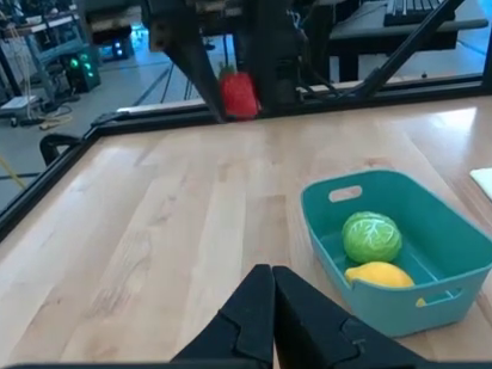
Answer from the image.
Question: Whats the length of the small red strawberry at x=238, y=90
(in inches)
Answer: roughly 1.5in

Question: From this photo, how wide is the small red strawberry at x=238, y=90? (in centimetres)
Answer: roughly 2.2cm

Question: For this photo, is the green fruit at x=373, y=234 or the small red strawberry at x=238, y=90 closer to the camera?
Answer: the small red strawberry

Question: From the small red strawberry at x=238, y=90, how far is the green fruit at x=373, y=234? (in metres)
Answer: roughly 0.160m

